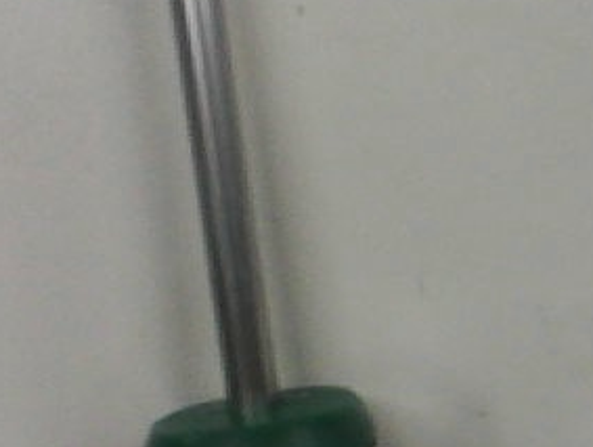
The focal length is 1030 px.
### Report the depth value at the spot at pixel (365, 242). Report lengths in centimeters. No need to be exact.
12

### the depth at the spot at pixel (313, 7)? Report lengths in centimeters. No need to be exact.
13

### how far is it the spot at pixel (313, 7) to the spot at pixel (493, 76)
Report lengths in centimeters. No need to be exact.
2

